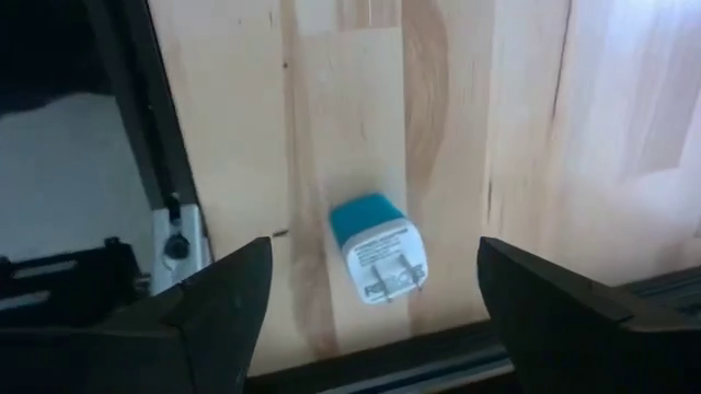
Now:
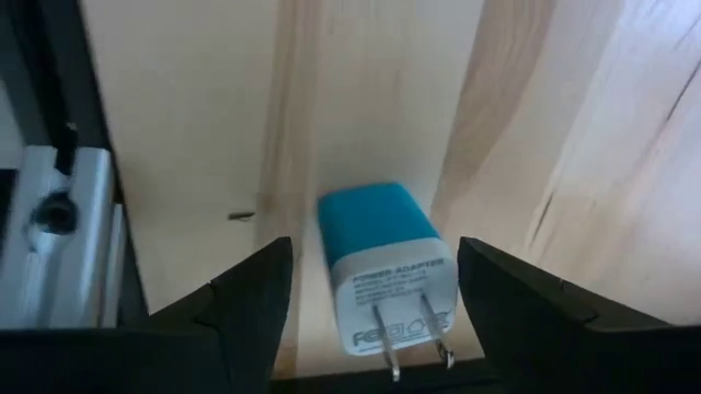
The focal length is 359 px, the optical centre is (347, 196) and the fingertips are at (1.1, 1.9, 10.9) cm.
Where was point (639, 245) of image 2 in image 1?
[574, 205]
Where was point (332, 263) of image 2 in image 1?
[341, 247]
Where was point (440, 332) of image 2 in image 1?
[420, 280]
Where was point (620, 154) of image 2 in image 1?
[530, 144]
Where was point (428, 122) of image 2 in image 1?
[389, 150]
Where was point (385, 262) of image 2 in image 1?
[372, 236]
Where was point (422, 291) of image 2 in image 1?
[400, 252]
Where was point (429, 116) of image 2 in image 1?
[389, 146]
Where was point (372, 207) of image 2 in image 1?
[363, 209]
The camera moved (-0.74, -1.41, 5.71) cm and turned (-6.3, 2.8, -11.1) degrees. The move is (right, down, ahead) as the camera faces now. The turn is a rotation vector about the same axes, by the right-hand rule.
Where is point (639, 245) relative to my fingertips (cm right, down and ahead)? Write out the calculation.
Same point in image 1: (574, 205)
Lens distortion: small
Without the rotation = (574, 205) rotated by (6.3, -2.8, 11.1) degrees = (548, 207)
Shift in x = 548 - 639 = -91 px
Pixels from centre = 548 - 347 = 201 px
Depth = (focal length · move right - pixels from centre · move ahead) / shift = (359 · (-0.74) - 201 · 5.71) / (-91) = (-265.66 - 1147.71) / (-91) = -1413.37 / (-91) = 15.5 cm
Right of the camera = (x - centre x) · depth / focal length = (639 - 347) · 15.5 / 359 = 12.6 cm
Down from the camera = (y - centre y) · depth / focal length = (245 - 196) · 15.5 / 359 = 2.1 cm
Offset = (right, down, depth) - fingertips = (12.6, 2.1, 15.5) - (1.1, 1.9, 10.9) = (11.5, 0.2, 4.6) cm
Would closing now pinch that exact spot? no
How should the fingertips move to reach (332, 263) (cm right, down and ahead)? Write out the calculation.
Same point in image 1: (341, 247)
Lens distortion: small
Without the rotation = (341, 247) rotated by (6.3, -2.8, 11.1) degrees = (318, 204)
Shift in y = 204 - 263 = -59 px
Pixels from centre = 204 - 196 = 8 px
Depth = (focal length · move down - pixels from centre · move ahead) / shift = (359 · (-1.41) - 8 · 5.71) / (-59) = (-506.19 - 45.68) / (-59) = -551.87 / (-59) = 9.4 cm
Right of the camera = (x - centre x) · depth / focal length = (332 - 347) · 9.4 / 359 = -0.4 cm
Down from the camera = (y - centre y) · depth / focal length = (263 - 196) · 9.4 / 359 = 1.8 cm
Offset = (right, down, depth) - fingertips = (-0.4, 1.8, 9.4) - (1.1, 1.9, 10.9) = (-1.5, -0.1, -1.5) cm
Would closing now pinch that exact spot? yes
